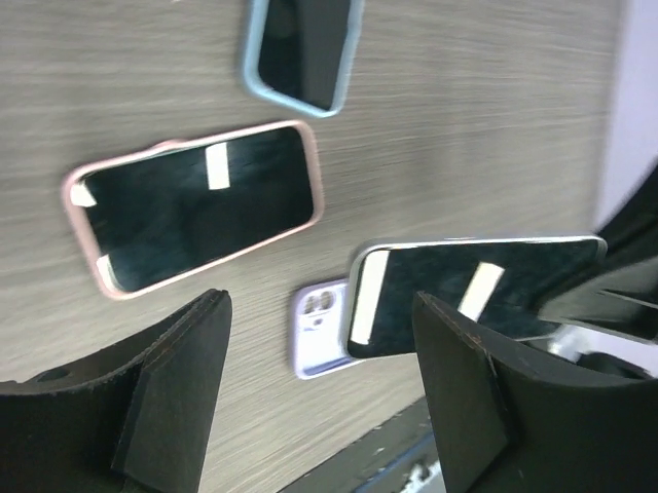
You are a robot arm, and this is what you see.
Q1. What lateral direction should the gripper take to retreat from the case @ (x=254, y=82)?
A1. right

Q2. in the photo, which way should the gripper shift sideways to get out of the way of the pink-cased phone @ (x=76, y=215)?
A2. right

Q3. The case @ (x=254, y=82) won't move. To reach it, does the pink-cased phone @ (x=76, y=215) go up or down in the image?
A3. up

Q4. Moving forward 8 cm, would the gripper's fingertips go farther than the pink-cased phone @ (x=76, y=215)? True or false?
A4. True.

